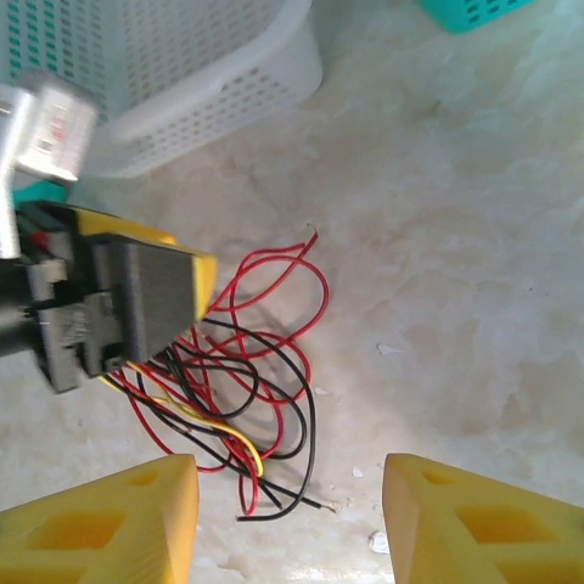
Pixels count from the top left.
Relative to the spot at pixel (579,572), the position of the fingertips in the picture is higher.
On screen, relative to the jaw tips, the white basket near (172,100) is higher.
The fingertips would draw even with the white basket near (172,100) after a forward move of 21.4 cm.
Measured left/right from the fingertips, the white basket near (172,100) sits 6.3 cm to the left.
